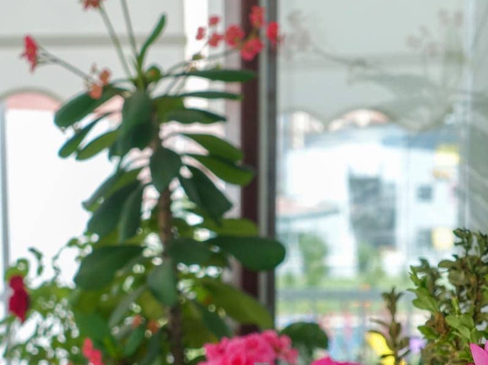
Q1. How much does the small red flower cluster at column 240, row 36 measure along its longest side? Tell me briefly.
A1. Somewhere around 0.09 m.

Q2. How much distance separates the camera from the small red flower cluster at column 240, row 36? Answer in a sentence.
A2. The camera is 1.65 m from the small red flower cluster at column 240, row 36.

